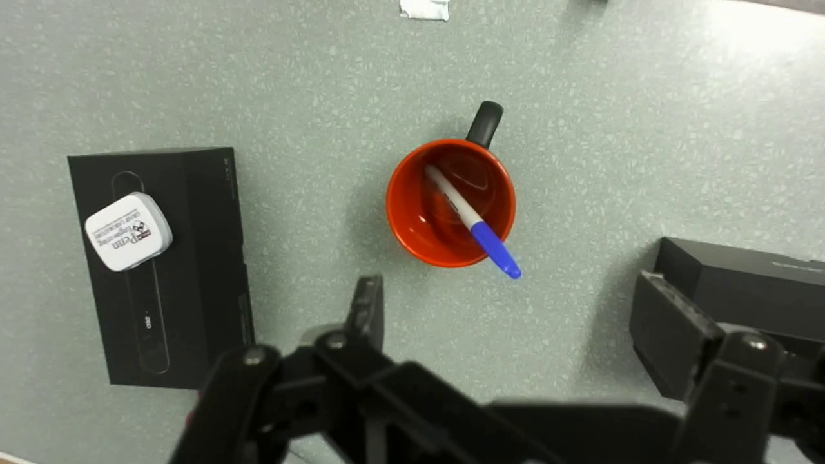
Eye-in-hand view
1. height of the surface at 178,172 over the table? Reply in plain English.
Its height is 71 mm.
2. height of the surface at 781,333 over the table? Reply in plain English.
It's 78 mm up.
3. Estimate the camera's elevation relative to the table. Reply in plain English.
The camera is at 397 mm.
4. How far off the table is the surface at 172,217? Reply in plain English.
Its height is 72 mm.
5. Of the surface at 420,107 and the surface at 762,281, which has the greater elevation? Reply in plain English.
It's the surface at 762,281.
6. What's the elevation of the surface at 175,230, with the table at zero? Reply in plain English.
It's 73 mm up.
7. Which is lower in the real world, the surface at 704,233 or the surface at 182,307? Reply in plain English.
The surface at 704,233 is lower.
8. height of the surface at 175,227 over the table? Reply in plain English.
It's 72 mm up.
